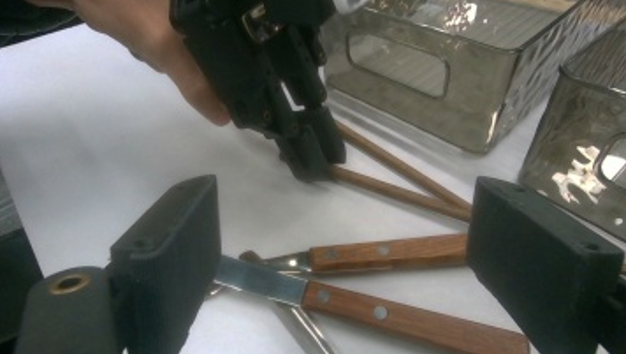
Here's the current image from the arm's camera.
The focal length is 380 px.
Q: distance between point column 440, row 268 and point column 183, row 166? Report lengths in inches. That's roughly 7.2 inches.
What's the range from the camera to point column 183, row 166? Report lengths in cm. That's 27.1 centimetres.
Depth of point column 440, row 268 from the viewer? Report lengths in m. Roughly 0.199 metres from the viewpoint.
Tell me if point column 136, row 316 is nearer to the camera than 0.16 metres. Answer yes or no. yes
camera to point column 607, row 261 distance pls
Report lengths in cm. I'd say 6.6 centimetres.
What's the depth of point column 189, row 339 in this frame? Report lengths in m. Approximately 0.182 metres.
